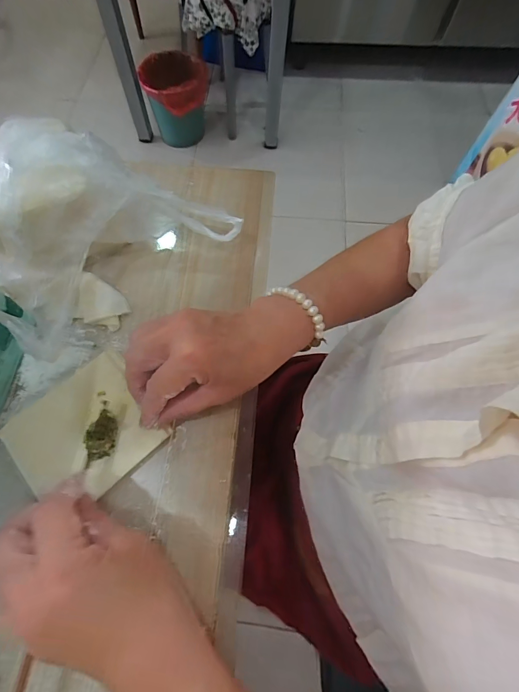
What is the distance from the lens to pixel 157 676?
18.5cm

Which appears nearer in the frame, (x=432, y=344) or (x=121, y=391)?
(x=432, y=344)

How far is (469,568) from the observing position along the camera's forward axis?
195mm

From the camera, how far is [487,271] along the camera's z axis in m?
0.231

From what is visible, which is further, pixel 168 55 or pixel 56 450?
pixel 168 55

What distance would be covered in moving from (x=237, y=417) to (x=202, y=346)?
0.281ft

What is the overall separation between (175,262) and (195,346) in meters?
0.147

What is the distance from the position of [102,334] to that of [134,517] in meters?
0.154

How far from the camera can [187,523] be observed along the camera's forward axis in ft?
0.905

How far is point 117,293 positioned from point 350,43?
181.7 cm

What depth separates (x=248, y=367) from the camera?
0.261m

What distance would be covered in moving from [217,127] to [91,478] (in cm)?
148.7

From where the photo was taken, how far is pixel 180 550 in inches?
10.59

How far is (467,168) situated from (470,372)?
4.325 feet

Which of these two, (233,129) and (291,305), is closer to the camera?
(291,305)

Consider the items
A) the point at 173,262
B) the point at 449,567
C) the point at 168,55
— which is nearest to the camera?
the point at 449,567

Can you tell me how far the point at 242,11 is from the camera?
1057mm

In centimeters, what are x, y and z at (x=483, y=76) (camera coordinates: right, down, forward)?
(104.9, -128.4, 172.4)

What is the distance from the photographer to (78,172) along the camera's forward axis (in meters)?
0.270

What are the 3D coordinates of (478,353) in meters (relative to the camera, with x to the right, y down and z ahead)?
(0.114, 0.003, 0.203)

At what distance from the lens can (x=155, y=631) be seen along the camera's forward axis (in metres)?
0.190

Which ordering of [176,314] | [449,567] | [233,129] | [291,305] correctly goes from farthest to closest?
[233,129], [291,305], [176,314], [449,567]

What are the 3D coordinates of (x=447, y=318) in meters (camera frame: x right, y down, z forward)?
(0.120, -0.019, 0.246)
